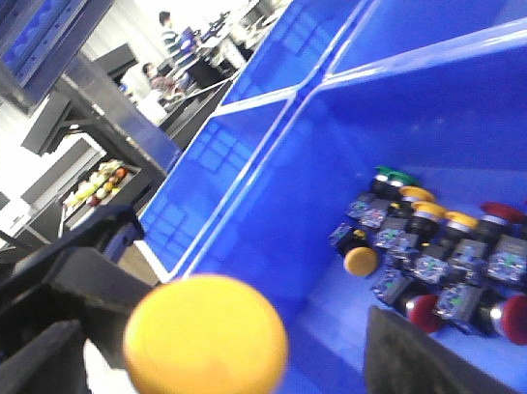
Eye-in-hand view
**Question:** In a per-half count of items, which half's total, right or left, does the red cap located at (514, 308) add to?
**Answer:** right

**Question:** When the red cap located at (514, 308) is spotted before the yellow button located at (205, 347) during a straight side-to-side glance across the photo, toward which side, right or left, is the glance moving?
**Answer:** left

